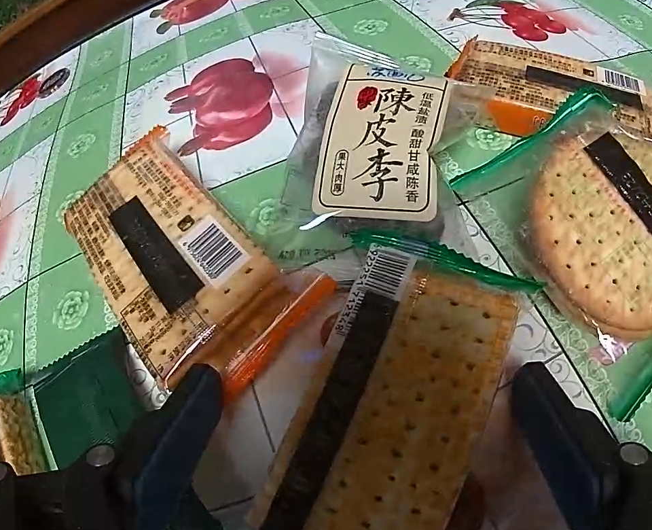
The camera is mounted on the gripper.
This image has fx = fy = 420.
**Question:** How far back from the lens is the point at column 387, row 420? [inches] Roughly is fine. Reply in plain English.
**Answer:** In this image, the depth of the point at column 387, row 420 is roughly 4 inches.

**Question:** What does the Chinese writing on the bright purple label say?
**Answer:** The label is cream; its large characters read 陳皮李.

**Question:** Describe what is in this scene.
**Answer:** Several individually wrapped snacks, mostly crackers or biscuits, lie on a green and white checked tablecloth printed with fruit. A clear packet with a cream label and Chinese writing sits among them. Two dark gripper fingers reach in from the bottom of the picture.

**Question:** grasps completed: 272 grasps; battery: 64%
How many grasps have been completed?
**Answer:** 272 grasps have been completed.

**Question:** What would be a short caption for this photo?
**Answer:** Gripper over wrapped snacks on a fruit-print tablecloth

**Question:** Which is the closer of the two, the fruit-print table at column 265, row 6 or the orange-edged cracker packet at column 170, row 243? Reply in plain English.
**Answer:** Checking the fruit-print table at column 265, row 6 against the orange-edged cracker packet at column 170, row 243, the one with less depth is the orange-edged cracker packet.

